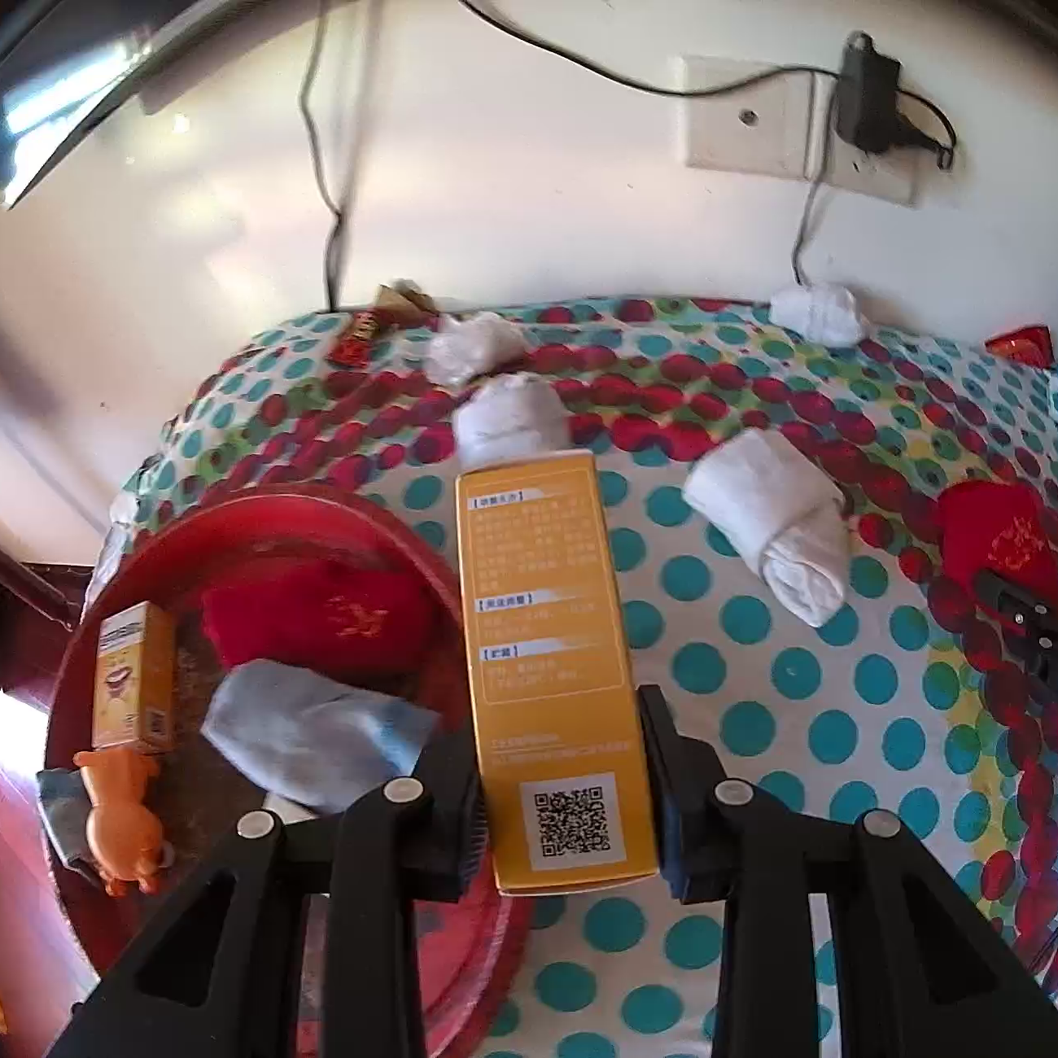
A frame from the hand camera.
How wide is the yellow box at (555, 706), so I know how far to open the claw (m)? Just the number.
0.030
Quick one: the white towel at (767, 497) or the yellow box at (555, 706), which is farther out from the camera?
white towel
